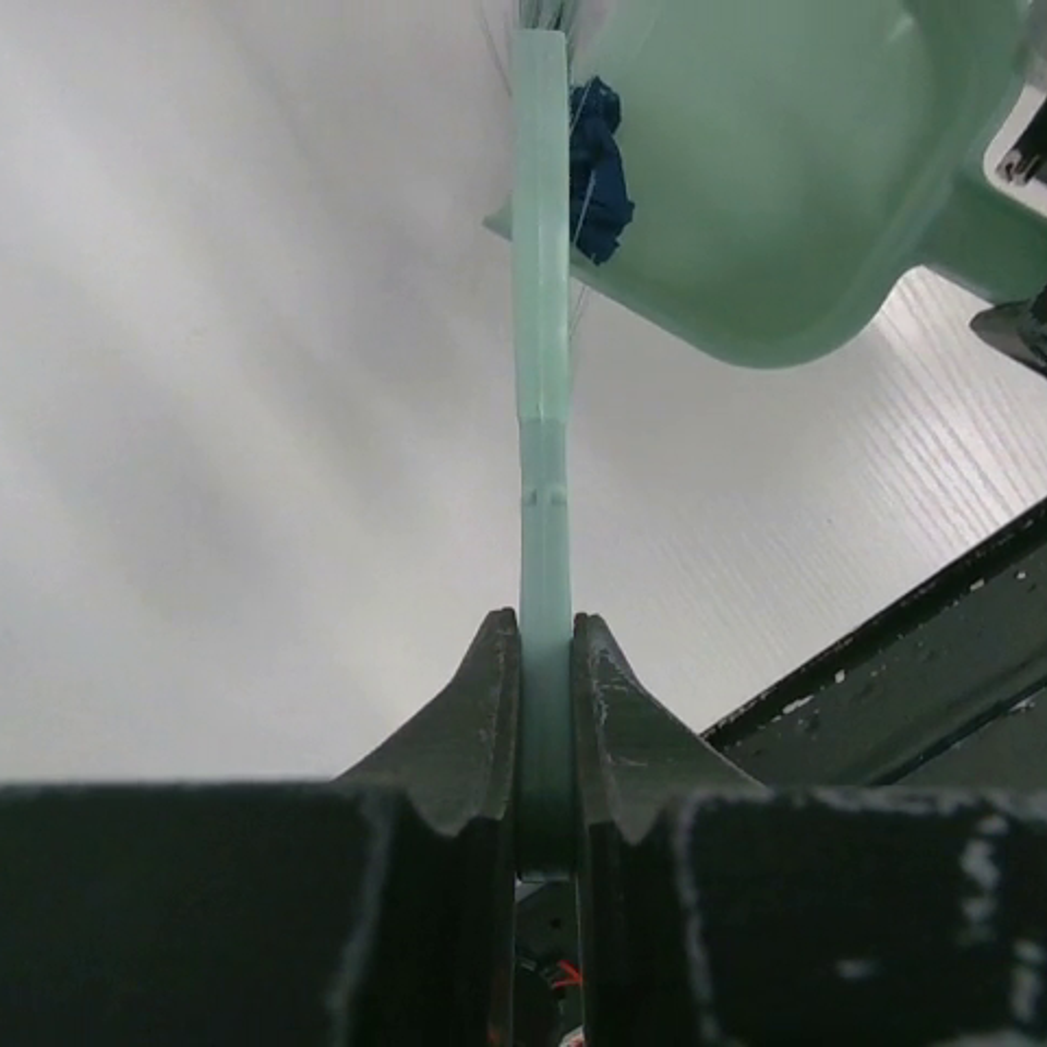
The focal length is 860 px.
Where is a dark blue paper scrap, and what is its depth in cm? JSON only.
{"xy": [598, 186], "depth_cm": 27.6}
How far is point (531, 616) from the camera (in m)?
0.14
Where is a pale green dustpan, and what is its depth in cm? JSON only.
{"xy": [797, 175], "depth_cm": 29.5}
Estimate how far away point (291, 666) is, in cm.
40.8
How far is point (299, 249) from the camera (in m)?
0.38
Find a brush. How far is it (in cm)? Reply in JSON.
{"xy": [544, 328], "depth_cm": 15.2}
